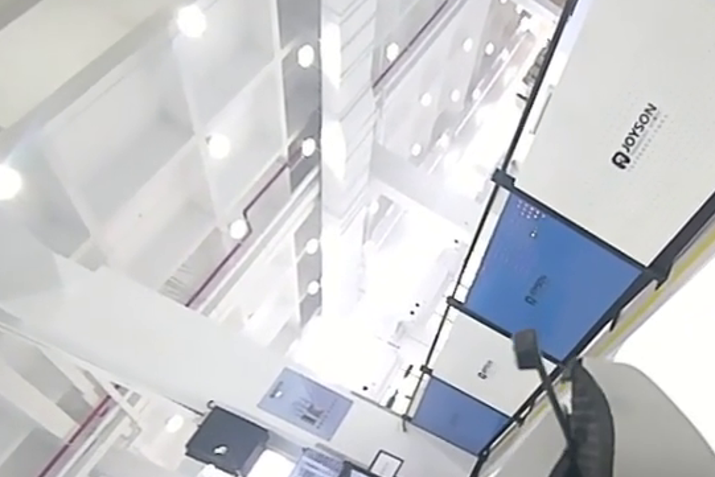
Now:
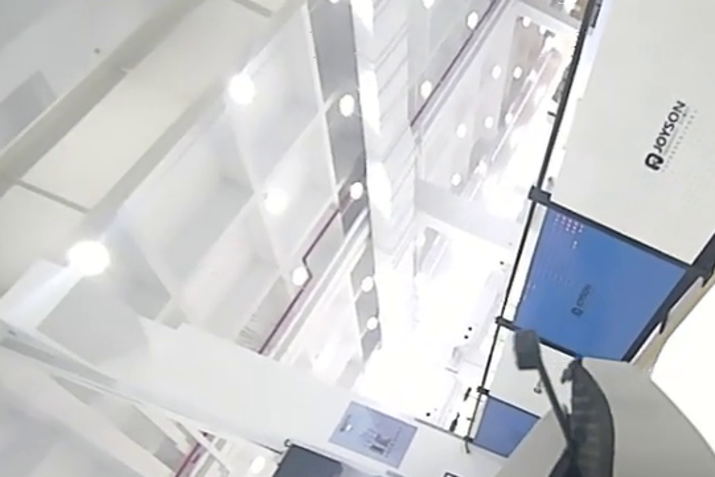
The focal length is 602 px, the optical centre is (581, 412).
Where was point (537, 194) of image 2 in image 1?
[500, 177]
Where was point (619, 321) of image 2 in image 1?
[571, 315]
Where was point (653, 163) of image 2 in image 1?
[620, 161]
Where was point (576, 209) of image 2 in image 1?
[539, 197]
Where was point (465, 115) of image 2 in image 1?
[431, 84]
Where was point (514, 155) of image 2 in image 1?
[479, 132]
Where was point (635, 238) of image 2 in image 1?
[594, 234]
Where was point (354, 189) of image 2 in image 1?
[306, 145]
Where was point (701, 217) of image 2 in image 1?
[661, 221]
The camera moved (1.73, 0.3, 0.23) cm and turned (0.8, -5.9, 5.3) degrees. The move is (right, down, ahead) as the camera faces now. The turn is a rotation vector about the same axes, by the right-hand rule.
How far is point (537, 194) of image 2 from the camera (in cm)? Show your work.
Match in image 1: (500, 177)
Lens distortion: small
Corrected for the turn = (500, 177) rotated by (-0.8, 5.9, -5.3) degrees = (542, 194)
Disparity in x = 542 - 537 = 5 px, too small to triangulate
Estimated depth ~ 299.6 cm
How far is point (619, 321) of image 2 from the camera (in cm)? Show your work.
Match in image 1: (571, 315)
Lens distortion: small
Corrected for the turn = (571, 315) rotated by (-0.8, 5.9, -5.3) degrees = (624, 322)
Disparity in x = 624 - 619 = 5 px, too small to triangulate
Estimated depth ~ 357.4 cm
